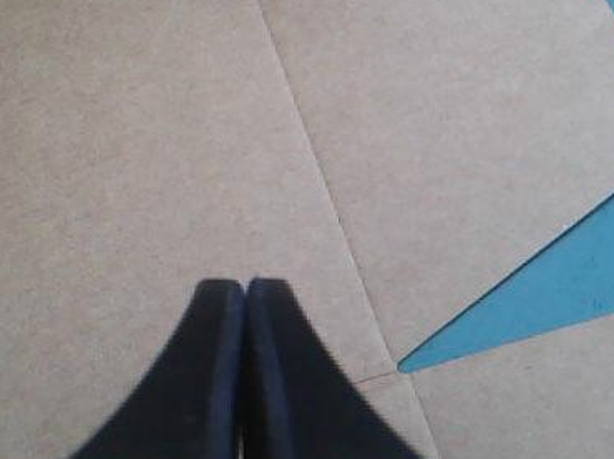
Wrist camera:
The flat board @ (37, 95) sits nineteen centimetres from the gripper's fingertips.
